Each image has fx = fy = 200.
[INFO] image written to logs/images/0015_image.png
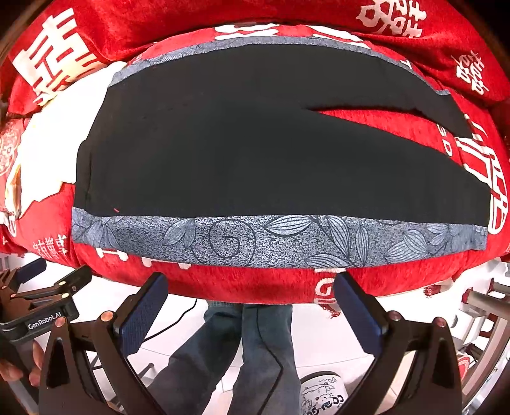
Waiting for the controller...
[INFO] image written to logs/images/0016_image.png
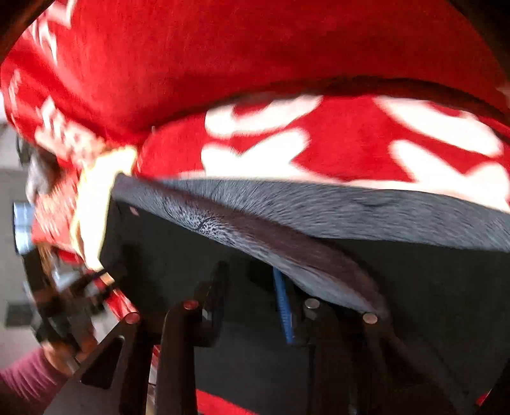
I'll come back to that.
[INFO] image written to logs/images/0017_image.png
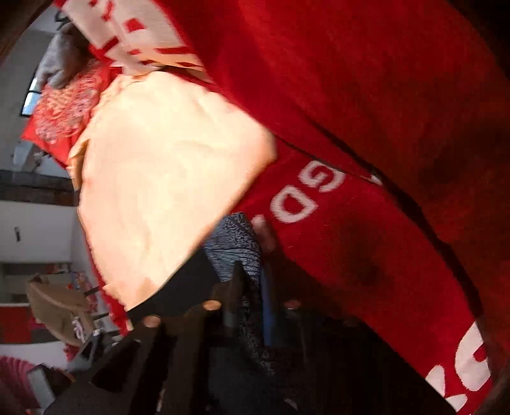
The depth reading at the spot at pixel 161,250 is 0.203 m.
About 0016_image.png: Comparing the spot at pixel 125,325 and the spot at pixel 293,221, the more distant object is the spot at pixel 293,221.
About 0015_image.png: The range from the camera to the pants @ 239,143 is 0.212 m.
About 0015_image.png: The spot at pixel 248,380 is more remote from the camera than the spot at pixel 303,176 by 0.081 m.
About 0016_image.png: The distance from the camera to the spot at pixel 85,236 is 0.509 m.
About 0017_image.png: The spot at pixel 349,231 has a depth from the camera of 0.124 m.
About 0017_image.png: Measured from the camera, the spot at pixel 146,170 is 0.221 m away.
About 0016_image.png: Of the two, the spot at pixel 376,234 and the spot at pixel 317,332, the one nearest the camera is the spot at pixel 317,332.
